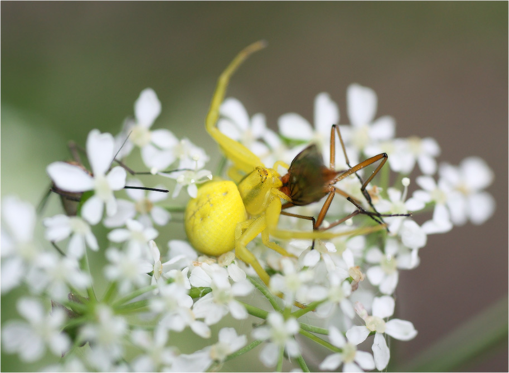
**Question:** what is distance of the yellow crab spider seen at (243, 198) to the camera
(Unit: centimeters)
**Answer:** 6.1cm

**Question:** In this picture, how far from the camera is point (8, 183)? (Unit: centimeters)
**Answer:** 7.4cm

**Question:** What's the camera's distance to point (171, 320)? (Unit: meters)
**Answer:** 0.053m

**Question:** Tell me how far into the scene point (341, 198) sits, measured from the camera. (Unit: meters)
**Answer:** 0.065m

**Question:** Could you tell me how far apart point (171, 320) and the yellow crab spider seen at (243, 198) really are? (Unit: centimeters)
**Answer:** 1.3cm

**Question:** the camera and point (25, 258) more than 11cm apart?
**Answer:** No

